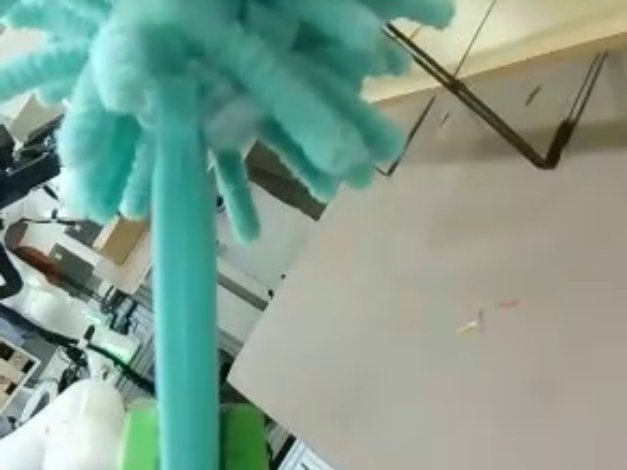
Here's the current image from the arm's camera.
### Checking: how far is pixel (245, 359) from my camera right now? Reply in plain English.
Pixel (245, 359) sits 51.9 inches from the camera.

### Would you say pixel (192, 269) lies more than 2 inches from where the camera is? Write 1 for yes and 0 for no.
1

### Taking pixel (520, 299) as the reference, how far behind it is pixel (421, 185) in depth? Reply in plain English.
The camera's distance to pixel (421, 185) is greater than its distance to pixel (520, 299) by 13.6 inches.

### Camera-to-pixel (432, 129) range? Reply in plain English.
The range from the camera to pixel (432, 129) is 47.3 inches.

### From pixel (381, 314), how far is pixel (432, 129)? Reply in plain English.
The real-world distance between pixel (381, 314) and pixel (432, 129) is approximately 13.2 inches.

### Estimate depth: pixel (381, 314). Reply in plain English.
The camera's distance to pixel (381, 314) comes out to 40.2 inches.

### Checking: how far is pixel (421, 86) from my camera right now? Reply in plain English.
Along the camera's viewing axis, pixel (421, 86) is 35.1 inches out.

